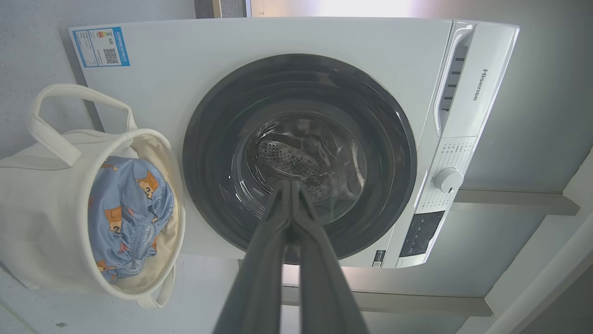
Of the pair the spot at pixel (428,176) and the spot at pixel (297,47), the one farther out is the spot at pixel (428,176).
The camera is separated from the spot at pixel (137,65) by 17.5 in.
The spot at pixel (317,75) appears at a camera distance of 15.8 in.
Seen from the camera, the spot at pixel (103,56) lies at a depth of 17.4 in.
